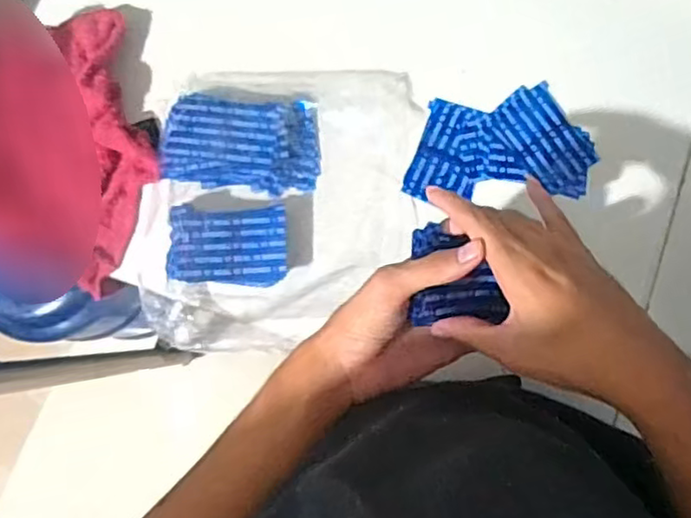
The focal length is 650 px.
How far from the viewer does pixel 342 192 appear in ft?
1.739

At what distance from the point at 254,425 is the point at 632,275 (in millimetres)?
306

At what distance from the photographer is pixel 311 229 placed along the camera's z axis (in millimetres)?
534

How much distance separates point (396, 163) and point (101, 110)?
23.8cm

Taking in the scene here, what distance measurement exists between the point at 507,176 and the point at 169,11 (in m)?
0.327

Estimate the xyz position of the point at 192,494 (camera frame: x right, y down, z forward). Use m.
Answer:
(-0.076, 0.121, 0.368)

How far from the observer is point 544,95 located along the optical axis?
1.683ft

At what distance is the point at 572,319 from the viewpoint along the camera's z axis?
323mm

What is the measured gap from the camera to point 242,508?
0.365 m

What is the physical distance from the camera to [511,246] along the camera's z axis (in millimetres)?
344

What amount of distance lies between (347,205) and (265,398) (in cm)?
18.7

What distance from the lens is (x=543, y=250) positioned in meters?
0.343

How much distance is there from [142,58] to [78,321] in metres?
0.684

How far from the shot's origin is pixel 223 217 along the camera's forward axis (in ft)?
1.700

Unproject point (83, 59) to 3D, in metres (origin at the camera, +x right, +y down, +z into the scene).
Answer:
(-0.211, -0.167, 0.559)

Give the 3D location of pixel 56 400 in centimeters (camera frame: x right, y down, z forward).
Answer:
(-53.7, 26.2, 136.9)

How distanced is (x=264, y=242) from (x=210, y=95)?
12.9 centimetres

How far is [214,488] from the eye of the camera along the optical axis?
368 millimetres
